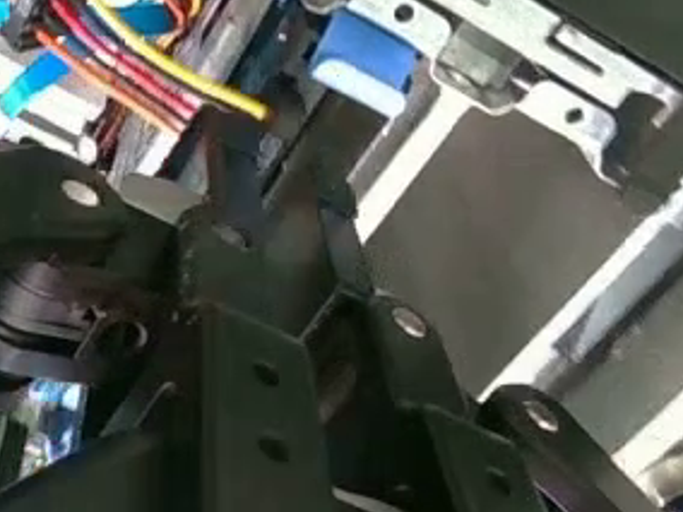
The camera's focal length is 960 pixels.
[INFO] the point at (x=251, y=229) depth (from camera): 124 millimetres
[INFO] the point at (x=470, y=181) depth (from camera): 290 millimetres
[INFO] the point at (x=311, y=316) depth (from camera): 130 millimetres
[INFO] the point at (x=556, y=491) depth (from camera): 115 millimetres
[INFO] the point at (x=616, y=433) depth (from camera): 192 millimetres
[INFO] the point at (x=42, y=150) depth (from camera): 111 millimetres
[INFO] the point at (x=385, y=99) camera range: 162 millimetres
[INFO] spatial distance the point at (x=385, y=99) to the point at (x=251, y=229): 48 millimetres
